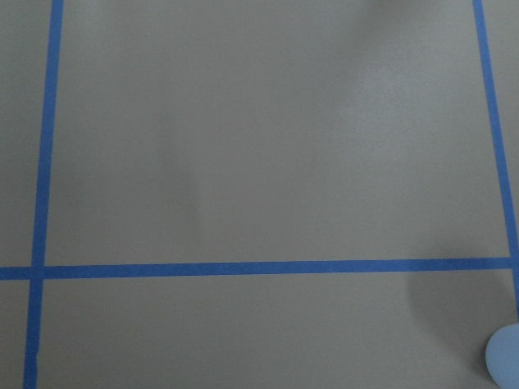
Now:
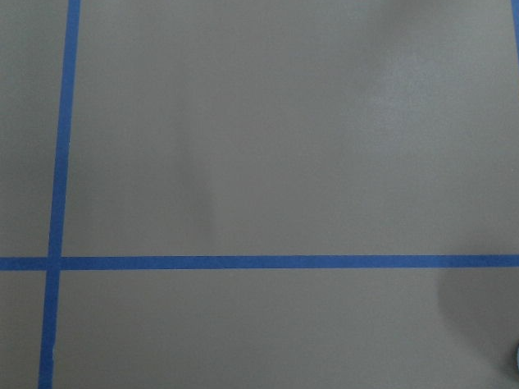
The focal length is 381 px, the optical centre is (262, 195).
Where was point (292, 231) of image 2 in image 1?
[268, 238]
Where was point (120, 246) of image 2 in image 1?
[102, 255]
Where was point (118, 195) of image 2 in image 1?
[100, 206]
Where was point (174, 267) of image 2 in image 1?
[154, 275]
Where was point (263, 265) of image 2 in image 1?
[241, 271]
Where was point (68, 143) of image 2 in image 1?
[51, 156]
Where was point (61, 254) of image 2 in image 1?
[45, 264]
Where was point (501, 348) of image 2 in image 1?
[470, 347]
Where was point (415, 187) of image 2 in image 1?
[385, 194]
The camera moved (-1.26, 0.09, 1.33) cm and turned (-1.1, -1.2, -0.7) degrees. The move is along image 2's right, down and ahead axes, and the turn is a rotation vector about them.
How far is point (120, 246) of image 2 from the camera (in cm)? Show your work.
In image 1: (102, 255)
Lens distortion: small
Corrected for the turn = (102, 255) rotated by (1.1, 1.2, 0.7) degrees = (111, 245)
Parallax in x = 111 - 120 = -9 px, too small to triangulate
Depth ≈ 29.5 cm
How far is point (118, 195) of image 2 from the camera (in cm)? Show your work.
In image 1: (100, 206)
Lens distortion: small
Corrected for the turn = (100, 206) rotated by (1.1, 1.2, 0.7) degrees = (109, 197)
Parallax in x = 109 - 118 = -9 px, too small to triangulate
Depth ≈ 30.1 cm
